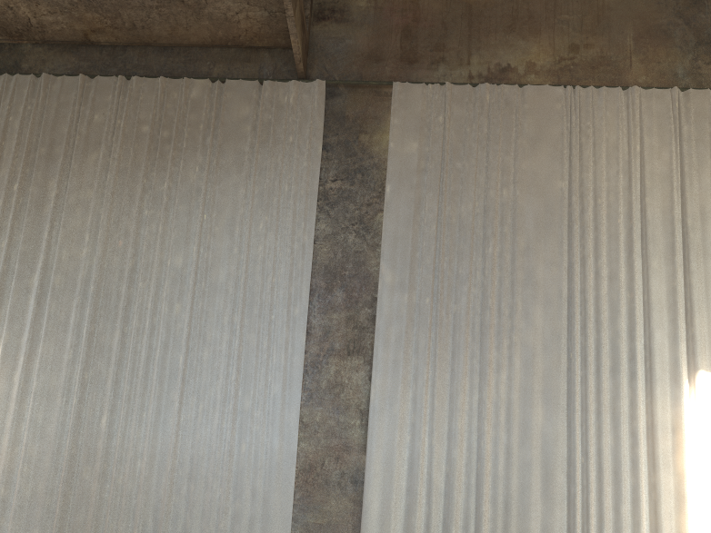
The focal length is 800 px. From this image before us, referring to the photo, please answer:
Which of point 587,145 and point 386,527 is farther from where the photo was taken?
point 587,145

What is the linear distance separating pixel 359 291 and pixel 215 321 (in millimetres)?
2006

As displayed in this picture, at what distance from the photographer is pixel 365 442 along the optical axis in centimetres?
1019

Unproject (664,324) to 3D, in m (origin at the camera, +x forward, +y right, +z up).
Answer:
(10.47, 4.06, -0.76)

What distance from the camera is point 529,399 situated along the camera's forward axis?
1012 cm

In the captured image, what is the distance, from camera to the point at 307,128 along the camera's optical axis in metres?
12.0

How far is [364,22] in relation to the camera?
12.9 meters

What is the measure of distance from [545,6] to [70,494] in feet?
32.3

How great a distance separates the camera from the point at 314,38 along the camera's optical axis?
1286cm

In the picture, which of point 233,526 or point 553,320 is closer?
point 233,526

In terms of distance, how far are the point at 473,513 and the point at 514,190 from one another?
14.9 ft

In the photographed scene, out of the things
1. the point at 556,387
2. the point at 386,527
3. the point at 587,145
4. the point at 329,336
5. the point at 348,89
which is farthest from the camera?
the point at 348,89

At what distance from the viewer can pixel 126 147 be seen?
39.6ft

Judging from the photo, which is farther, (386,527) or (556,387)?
(556,387)

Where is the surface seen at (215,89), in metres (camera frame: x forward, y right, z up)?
(12.42, -2.05, 2.56)

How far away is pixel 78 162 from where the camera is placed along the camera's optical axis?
471 inches

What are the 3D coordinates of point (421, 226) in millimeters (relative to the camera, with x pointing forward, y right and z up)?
(11317, 915, 537)

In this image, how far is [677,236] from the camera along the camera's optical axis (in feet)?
36.1

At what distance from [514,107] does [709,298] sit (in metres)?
3.84

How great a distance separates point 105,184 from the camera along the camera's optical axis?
11.8m

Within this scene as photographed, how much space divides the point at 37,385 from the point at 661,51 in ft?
33.1

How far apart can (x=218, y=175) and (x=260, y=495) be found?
464 centimetres

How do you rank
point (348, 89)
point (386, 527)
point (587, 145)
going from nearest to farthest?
point (386, 527) → point (587, 145) → point (348, 89)
